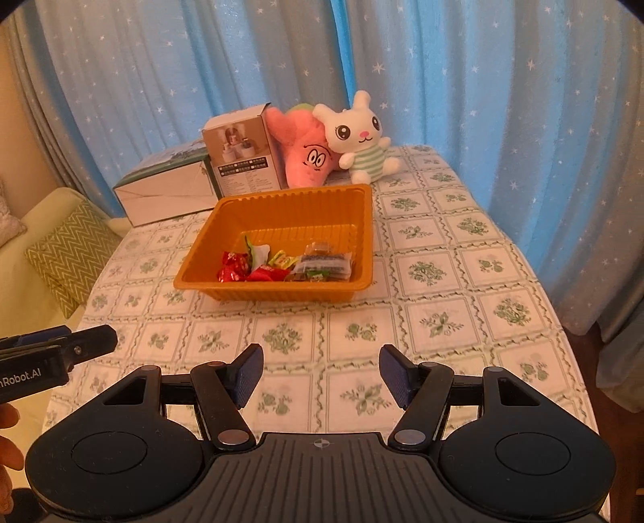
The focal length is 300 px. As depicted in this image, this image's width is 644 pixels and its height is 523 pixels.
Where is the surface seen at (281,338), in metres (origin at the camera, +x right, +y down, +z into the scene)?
(-0.050, 0.077, 0.382)

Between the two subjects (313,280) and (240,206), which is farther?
(240,206)

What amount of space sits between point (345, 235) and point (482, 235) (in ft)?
0.76

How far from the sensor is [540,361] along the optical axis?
28.1 cm

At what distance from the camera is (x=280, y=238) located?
518 mm

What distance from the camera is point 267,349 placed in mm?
374

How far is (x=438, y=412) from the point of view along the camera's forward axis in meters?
0.07

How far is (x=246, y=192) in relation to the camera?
645mm

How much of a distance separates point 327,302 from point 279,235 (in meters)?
0.18

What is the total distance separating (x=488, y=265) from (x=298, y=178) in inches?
15.11

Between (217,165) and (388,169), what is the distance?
1.187 ft

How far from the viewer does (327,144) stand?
0.58 metres

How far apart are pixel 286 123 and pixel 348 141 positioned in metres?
0.14

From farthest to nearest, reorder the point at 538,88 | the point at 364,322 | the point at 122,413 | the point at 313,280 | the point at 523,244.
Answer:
1. the point at 523,244
2. the point at 538,88
3. the point at 313,280
4. the point at 364,322
5. the point at 122,413

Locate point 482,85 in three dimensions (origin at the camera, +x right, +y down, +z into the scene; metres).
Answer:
(0.420, -0.503, 0.581)

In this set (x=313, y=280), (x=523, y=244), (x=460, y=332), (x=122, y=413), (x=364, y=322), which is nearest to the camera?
(x=122, y=413)

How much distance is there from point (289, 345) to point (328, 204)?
0.802 feet

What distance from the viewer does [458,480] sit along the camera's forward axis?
42 mm

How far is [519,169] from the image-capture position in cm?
69.1

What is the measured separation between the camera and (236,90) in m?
0.75

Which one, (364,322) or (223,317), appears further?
(223,317)

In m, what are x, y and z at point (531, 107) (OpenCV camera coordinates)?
(0.545, -0.443, 0.544)
